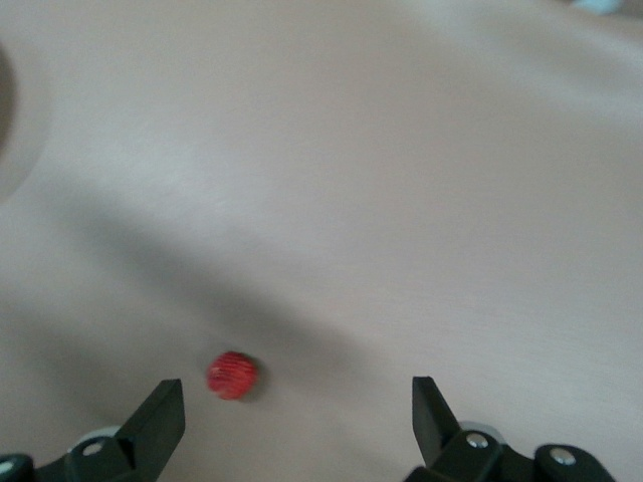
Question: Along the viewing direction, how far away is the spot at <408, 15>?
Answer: I'd estimate 0.301 m.

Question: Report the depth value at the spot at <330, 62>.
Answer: Estimated at 0.302 m.

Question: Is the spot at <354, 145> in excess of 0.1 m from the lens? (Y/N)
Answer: Y

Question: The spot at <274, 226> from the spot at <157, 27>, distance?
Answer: Approximately 0.205 m.

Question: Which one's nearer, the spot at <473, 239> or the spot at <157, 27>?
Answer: Closer: the spot at <473, 239>

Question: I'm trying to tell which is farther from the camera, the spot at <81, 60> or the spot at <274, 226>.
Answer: The spot at <81, 60> is more distant.

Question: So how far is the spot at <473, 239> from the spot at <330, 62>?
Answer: It comes to 0.173 m.

